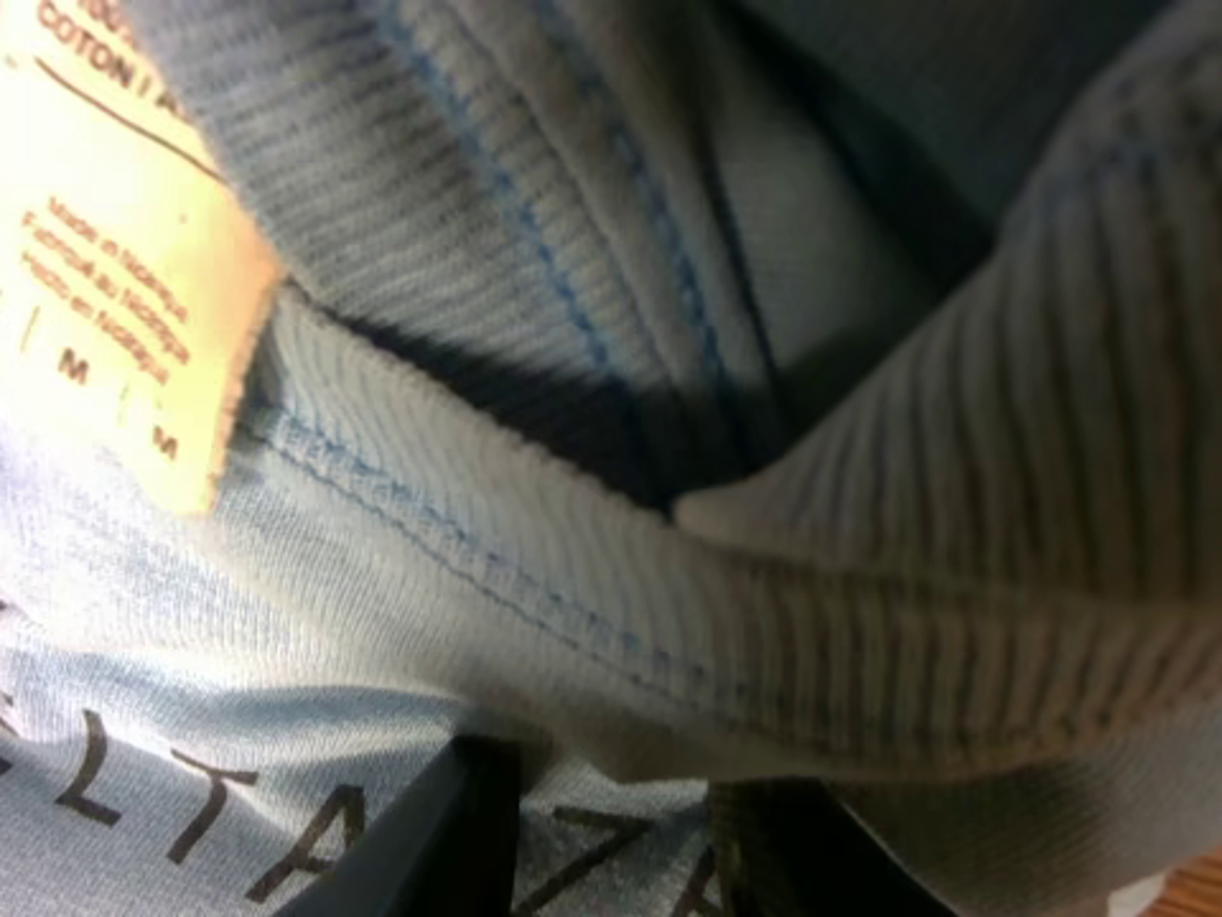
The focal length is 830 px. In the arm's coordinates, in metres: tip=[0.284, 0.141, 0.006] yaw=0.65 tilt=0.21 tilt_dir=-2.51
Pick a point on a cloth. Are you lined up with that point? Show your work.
Cloth: pixel (1014, 576)
Where the gripper would land: (612, 758)
Error right in the picture ≈ 0.034 m
Error up in the picture ≈ 0.037 m
Picture right, in the arm's axes = (cos(yaw), sin(yaw)) = (cos(0.65), sin(0.65)) = (0.796, 0.605)
Picture up, in the arm's axes = (-sin(yaw), cos(yaw)) = (-0.605, 0.796)
Move = error right × picture right + error up × picture up = 0.034 × (0.796, 0.605) + 0.037 × (-0.605, 0.796) = (0.005, 0.050) m
Target = tip + move = (0.284, 0.141) + (0.005, 0.050) = (0.289, 0.191) m
Length of the move = √(0.005² + 0.050²) = 0.050 m
Lined up (within 0.02 m)? 0.050 ≥ 0.02, so no
